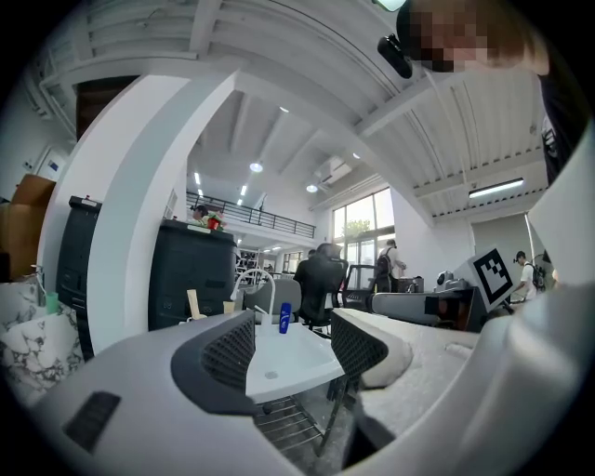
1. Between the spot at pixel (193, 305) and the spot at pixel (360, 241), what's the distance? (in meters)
About 6.22m
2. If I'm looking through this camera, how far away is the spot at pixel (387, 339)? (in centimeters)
About 4cm
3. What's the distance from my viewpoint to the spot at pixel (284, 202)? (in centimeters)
About 699cm
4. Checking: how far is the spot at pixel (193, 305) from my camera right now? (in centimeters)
About 54cm
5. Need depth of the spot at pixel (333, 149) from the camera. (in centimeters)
About 487cm
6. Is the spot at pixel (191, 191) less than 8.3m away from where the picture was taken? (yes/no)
Yes
